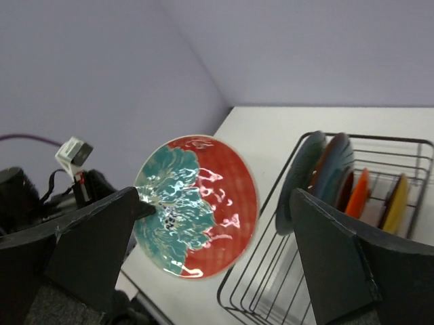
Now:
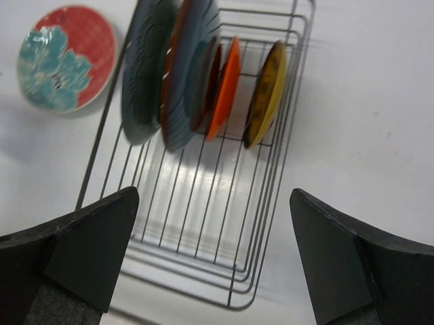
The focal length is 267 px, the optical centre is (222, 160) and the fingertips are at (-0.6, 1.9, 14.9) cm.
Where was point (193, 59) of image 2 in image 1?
[329, 180]
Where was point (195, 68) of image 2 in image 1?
[330, 186]
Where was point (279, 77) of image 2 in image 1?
[398, 197]
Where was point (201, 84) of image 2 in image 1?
[333, 196]
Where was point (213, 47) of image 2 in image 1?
[345, 173]
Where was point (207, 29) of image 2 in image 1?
[343, 162]
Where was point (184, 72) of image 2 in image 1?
[322, 187]
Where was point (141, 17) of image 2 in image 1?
[302, 151]
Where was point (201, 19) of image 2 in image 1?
[339, 155]
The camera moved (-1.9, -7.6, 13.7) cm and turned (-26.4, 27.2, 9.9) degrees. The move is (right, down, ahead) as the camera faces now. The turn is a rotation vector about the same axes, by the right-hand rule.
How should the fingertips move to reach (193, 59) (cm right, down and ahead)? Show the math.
Same point in image 1: (329, 180)
Lens distortion: small, but the parallax is too slight for a reliable depth
Estimated depth ≈ 26.9 cm
Right of the camera = (x − centre x) × depth / focal length = (193 − 222) × 26.9 / 267 = -2.9 cm
Down from the camera = (y − centre y) × depth / focal length = (59 − 160) × 26.9 / 267 = -10.2 cm
Offset = (right, down, depth) − fingertips = (-2.9, -10.2, 26.9) − (-0.6, 1.9, 14.9) = (-2.3, -12.1, 12.0) cm
Would closing now pinch that exact spot? no
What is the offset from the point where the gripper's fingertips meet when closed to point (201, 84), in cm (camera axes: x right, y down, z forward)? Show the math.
Same point in image 1: (333, 196)
Lens distortion: small
Corrected for the turn = (333, 196) rotated by (26.4, -27.2, -9.9) degrees = (195, 61)
Parallax in y = 61 − 84 = -23 px
Pixels from centre = 61 − 160 = -99 px
Depth = (focal length × move down − pixels from centre × move ahead) / parallax = (267 × (-7.6) − (-99) × 13.7) / (-23) = (-2029.2 − (-1356.3)) / (-23) = -672.9 / (-23) = 29.3 cm
Right of the camera = (x − centre x) × depth / focal length = (201 − 222) × 29.3 / 267 = -2.3 cm
Down from the camera = (y − centre y) × depth / focal length = (84 − 160) × 29.3 / 267 = -8.3 cm
Offset = (right, down, depth) − fingertips = (-2.3, -8.3, 29.3) − (-0.6, 1.9, 14.9) = (-1.7, -10.2, 14.4) cm
Would closing now pinch that exact spot? no
